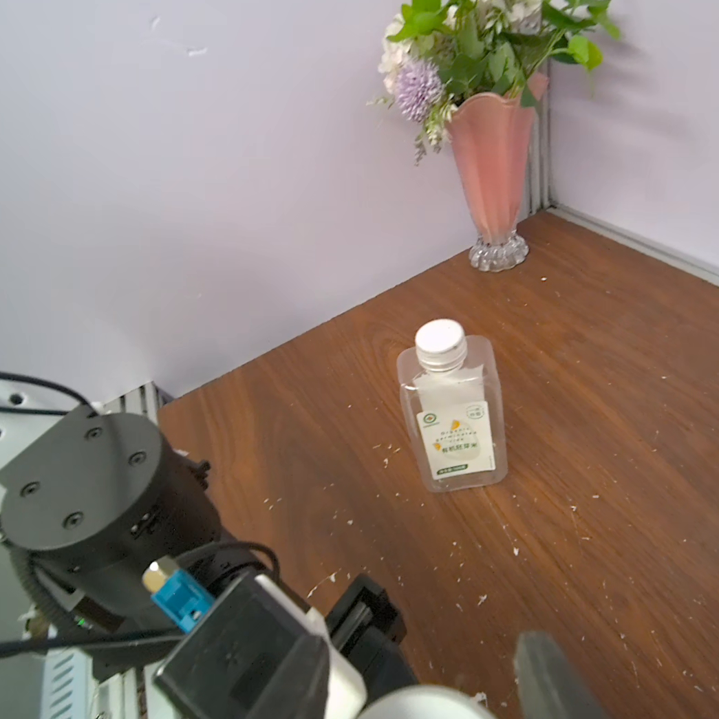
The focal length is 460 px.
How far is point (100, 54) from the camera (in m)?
0.479
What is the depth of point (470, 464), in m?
0.428
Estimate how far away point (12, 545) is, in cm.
18.9
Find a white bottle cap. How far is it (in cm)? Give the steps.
Pixel: (443, 346)
Edges: (437, 319), (444, 371)
Apparent span = sqrt((444 - 437)^2 + (371 - 319)^2) = 52 px
Actual span: about 4.0 cm
Depth = focal length * actual span / apparent span = 460 * 4.0 / 52 = 35.4 cm
